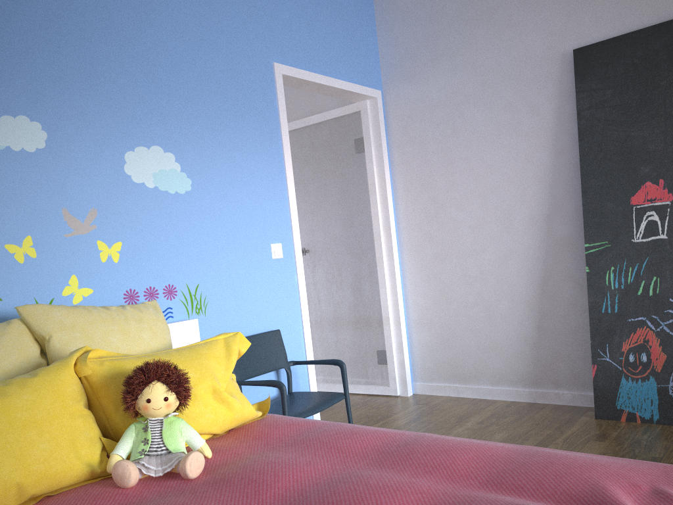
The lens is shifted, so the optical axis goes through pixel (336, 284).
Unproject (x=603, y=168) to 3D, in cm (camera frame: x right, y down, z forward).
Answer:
(142, -62, 311)

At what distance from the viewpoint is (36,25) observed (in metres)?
2.24

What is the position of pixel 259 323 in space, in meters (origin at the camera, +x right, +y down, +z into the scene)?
(-0.40, 0.21, 3.04)

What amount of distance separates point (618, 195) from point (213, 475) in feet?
8.35

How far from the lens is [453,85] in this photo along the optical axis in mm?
3710

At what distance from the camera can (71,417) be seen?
1.60m

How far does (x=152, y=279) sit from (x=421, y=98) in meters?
2.25

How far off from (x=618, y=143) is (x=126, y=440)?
9.11ft

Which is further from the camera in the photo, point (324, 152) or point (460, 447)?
point (324, 152)

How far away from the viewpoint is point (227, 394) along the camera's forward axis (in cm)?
191

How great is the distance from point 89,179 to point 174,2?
1.01m

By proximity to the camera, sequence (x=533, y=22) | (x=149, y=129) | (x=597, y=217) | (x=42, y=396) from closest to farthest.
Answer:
(x=42, y=396), (x=149, y=129), (x=597, y=217), (x=533, y=22)

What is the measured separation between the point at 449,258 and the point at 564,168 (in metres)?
0.91

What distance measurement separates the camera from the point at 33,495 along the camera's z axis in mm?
1488

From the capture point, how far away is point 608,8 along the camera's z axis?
3.10 metres

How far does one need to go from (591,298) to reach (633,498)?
212 cm

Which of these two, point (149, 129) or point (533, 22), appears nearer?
point (149, 129)

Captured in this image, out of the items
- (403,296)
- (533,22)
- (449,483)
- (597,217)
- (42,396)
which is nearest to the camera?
(449,483)

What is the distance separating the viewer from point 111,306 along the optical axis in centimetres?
217

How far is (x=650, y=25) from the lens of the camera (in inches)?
116

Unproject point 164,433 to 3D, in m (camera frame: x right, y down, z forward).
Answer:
(-0.48, 0.42, 1.64)

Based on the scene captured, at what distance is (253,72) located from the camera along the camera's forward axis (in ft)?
10.2

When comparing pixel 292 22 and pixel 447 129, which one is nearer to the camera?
pixel 292 22
